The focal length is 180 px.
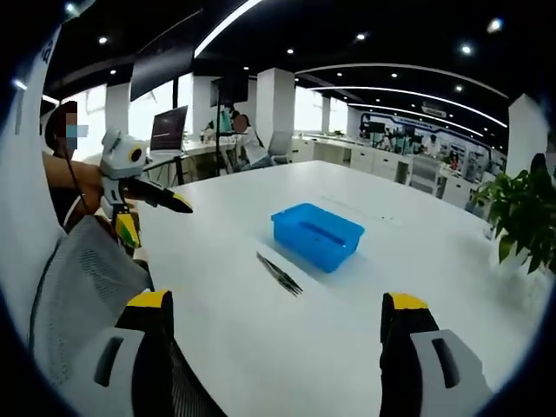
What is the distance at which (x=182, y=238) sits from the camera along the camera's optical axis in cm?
38.3

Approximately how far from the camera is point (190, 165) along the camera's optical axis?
8.754ft

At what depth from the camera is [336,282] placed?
289 millimetres

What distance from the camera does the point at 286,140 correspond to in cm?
260.2

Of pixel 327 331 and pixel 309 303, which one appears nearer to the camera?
pixel 327 331

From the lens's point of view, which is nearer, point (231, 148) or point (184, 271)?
point (184, 271)

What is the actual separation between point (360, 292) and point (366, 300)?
1.8 cm

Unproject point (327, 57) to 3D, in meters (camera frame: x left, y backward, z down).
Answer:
(-1.022, -2.767, -3.287)

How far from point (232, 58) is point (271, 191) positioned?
405.9 cm

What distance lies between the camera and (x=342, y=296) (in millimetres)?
262

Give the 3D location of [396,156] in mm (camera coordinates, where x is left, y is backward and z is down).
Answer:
(-1662, -2149, -794)

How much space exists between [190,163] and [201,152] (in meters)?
0.727

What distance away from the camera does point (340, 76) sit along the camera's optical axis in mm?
3754

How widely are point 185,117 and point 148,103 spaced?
11.960 ft

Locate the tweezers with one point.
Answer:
(279, 274)

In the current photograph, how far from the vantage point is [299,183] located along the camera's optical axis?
0.772m

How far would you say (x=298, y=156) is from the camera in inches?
140.57

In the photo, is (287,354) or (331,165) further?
(331,165)

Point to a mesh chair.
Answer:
[87,287]
